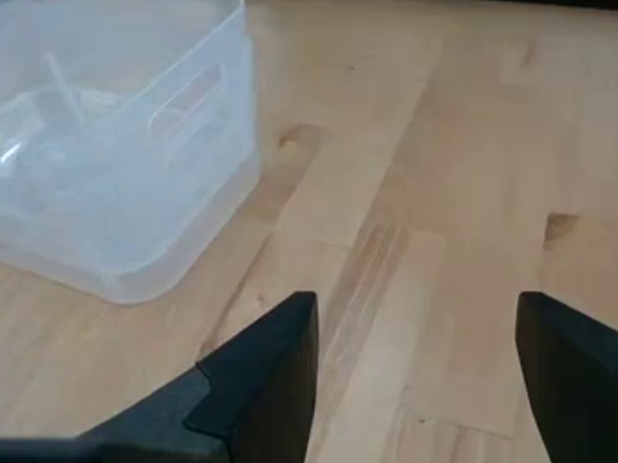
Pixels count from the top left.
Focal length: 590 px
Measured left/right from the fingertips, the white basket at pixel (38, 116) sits 231mm to the left.
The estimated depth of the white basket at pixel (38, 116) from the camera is 400mm.
